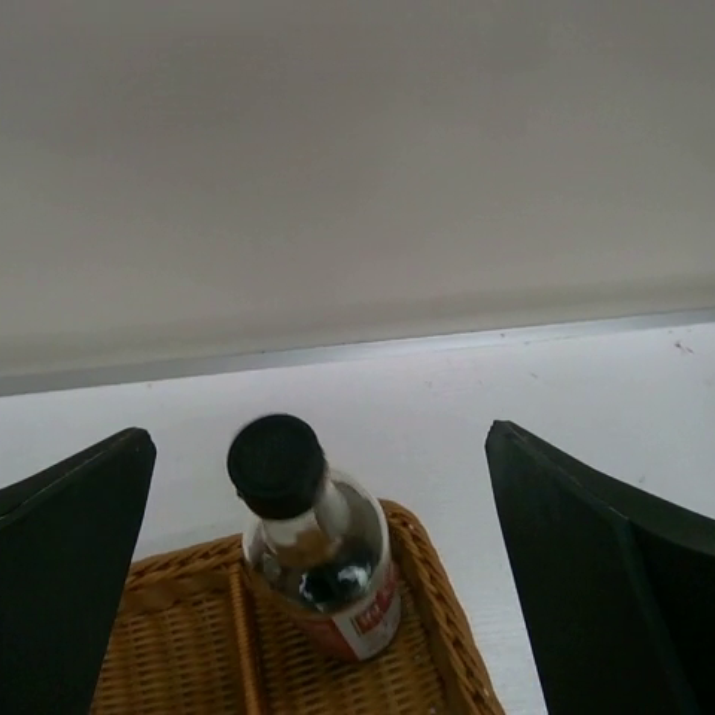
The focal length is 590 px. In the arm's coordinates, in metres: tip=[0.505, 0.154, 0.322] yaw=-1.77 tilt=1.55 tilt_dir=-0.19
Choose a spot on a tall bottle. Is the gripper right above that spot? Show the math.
Tall bottle: pixel (316, 547)
Where the gripper would land: (360, 600)
Offset right in the image: about -0.014 m
Offset up in the image: about 0.009 m
Image right, in the arm's axes = (cos(yaw), sin(yaw)) = (cos(-1.77), sin(-1.77)) = (-0.198, -0.980)
Image up, in the arm's axes = (-sin(yaw), cos(yaw)) = (0.980, -0.198)
Move = offset right * image right + offset up * image up = -0.014 * (-0.198, -0.980) + 0.009 * (0.980, -0.198) = (0.012, 0.012) m
Goal = tip + move = (0.505, 0.154) + (0.012, 0.012) = (0.517, 0.166) m
Distance to move = sqrt(0.012^2 + 0.012^2) = 0.017 m
Lined up (within 0.02 m)? 0.017 < 0.02, so yes
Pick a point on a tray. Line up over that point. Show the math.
Tray: pixel (201, 647)
Where the gripper would land: (360, 600)
Offset right in the image: about -0.118 m
Offset up in the image: about 0.019 m (measured in the arm's xy plane; from this camera angle, the point appears below the landing spot)
Image right, in the arm's axes = (cos(yaw), sin(yaw)) = (cos(-1.77), sin(-1.77)) = (-0.198, -0.980)
Image up, in the arm's axes = (-sin(yaw), cos(yaw)) = (0.980, -0.198)
Move = offset right * image right + offset up * image up = -0.118 * (-0.198, -0.980) + 0.019 * (0.980, -0.198) = (0.042, 0.112) m
Goal = tip + move = (0.505, 0.154) + (0.042, 0.112) = (0.547, 0.266) m
Distance to move = sqrt(0.042^2 + 0.112^2) = 0.120 m
Lined up before moving (within 0.02 m)? 0.120 >= 0.02, so no
